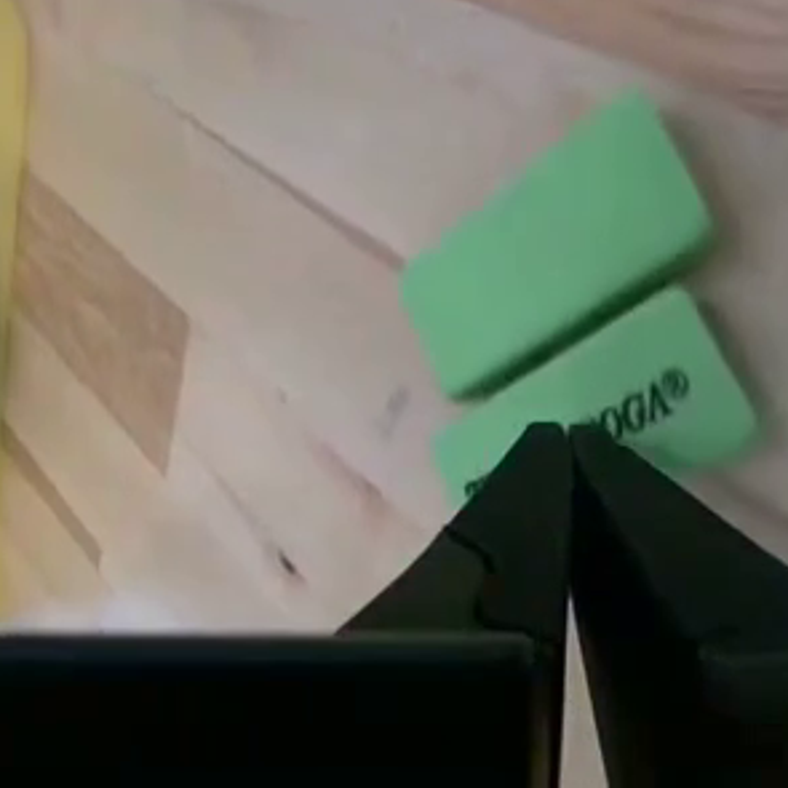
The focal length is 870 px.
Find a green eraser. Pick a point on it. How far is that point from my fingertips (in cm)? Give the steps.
Where the fingertips would meet: pixel (567, 458), depth ≈ 10.9 cm
Green eraser: pixel (586, 231), depth ≈ 11.2 cm
Ahead = object depth - fingertip depth = 11.2 - 10.9 = 0.3 cm
Right of the fingertips ≈ 0.3 cm
Down from the fingertips ≈ -2.9 cm
Distance = sqrt(ahead^2 + right^2 + down^2) = sqrt(0.3^2 + 0.3^2 + (-2.9)^2) = 2.9 cm
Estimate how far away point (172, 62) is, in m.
0.191
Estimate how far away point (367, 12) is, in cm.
14.7
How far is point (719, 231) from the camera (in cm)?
11.0
